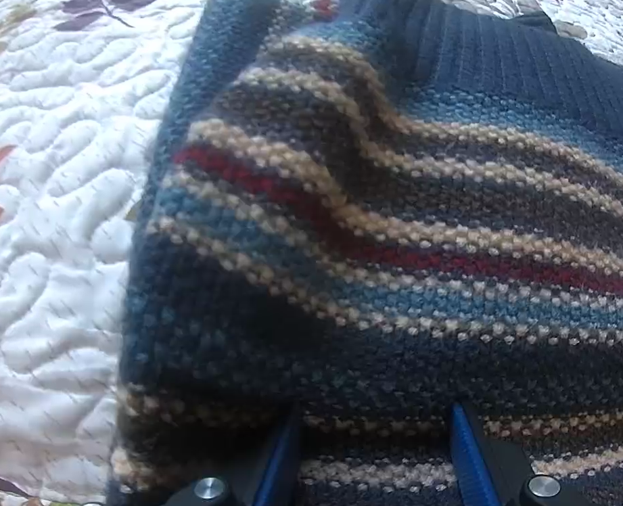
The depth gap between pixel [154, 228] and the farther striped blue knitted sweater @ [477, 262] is 0.023 metres.
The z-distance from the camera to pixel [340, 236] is 0.114 metres.
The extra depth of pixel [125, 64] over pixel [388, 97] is 0.056 metres.
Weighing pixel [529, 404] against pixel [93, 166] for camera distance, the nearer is pixel [529, 404].
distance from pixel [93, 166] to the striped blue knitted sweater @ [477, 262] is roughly 0.150 metres
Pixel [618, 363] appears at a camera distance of 0.102 metres.
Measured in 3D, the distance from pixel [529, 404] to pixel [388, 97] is 0.108 metres.
